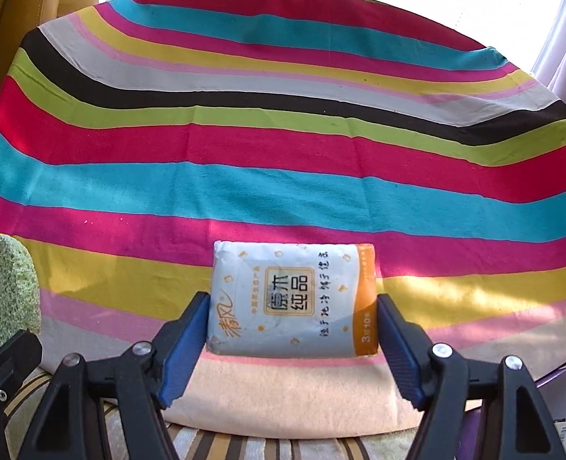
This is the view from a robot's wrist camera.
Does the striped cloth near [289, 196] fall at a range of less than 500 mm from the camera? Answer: Yes.
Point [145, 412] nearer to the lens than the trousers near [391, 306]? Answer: I don't see the trousers anywhere in the frame.
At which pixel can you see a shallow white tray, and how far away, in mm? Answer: I don't see a shallow white tray.
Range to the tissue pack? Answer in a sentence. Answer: The camera sees the tissue pack at a depth of 106 mm.
